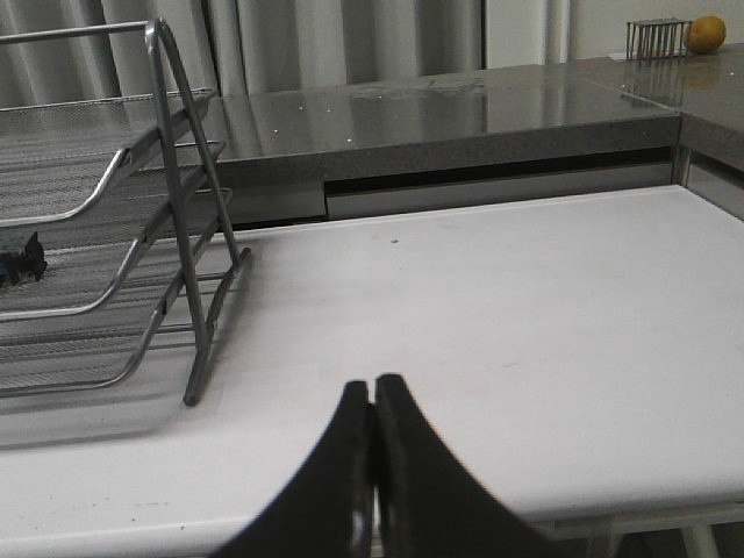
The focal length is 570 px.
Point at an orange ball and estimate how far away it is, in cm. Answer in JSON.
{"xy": [703, 33], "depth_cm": 115.8}
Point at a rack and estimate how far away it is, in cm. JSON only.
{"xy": [174, 174], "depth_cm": 44.5}
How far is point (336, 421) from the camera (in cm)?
9.1
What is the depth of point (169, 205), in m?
0.449
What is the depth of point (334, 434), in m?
0.090
